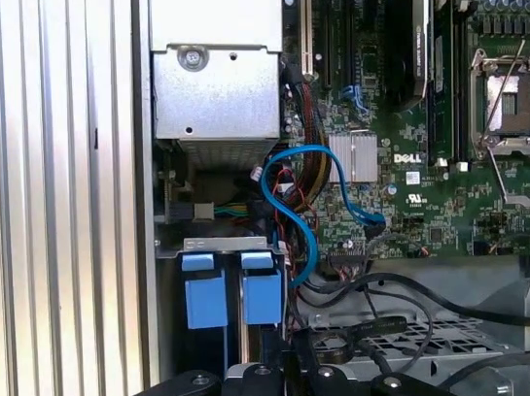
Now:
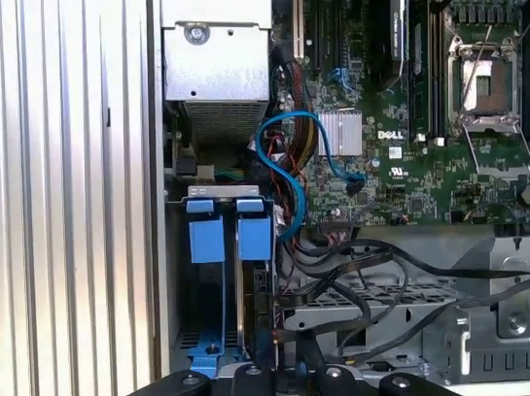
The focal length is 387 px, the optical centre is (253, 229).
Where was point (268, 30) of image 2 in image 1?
[278, 53]
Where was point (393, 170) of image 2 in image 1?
[410, 197]
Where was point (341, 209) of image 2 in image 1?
[354, 240]
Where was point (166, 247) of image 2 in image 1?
[158, 314]
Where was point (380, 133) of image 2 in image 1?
[397, 156]
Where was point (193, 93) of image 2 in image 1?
[188, 130]
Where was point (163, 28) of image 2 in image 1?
[153, 52]
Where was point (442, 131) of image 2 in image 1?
[465, 154]
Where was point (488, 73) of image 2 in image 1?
[515, 89]
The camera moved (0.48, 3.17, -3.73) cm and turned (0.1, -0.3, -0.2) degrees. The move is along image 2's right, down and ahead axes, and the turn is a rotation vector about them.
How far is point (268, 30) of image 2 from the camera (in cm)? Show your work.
In image 1: (278, 53)
Lens distortion: small
Corrected for the turn = (278, 53) rotated by (-0.1, 0.3, 0.2) degrees = (281, 54)
Parallax in y = 54 - 30 = 24 px
Pixels from centre = 54 - 229 = -175 px
Depth = (focal length * move down - pixels from centre * move ahead) / parallax = (387 * 3.17 - (-175) * (-3.73)) / 24 = (1226.79 - 652.75) / 24 = 574.04 / 24 = 23.9 cm
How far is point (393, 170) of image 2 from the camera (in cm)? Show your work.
In image 1: (410, 197)
Lens distortion: small
Corrected for the turn = (410, 197) rotated by (-0.1, 0.3, 0.2) degrees = (412, 198)
Parallax in y = 198 - 170 = 28 px
Pixels from centre = 198 - 229 = -31 px
Depth = (focal length * move down - pixels from centre * move ahead) / parallax = (387 * 3.17 - (-31) * (-3.73)) / 28 = (1226.79 - 115.63) / 28 = 1111.16 / 28 = 39.7 cm
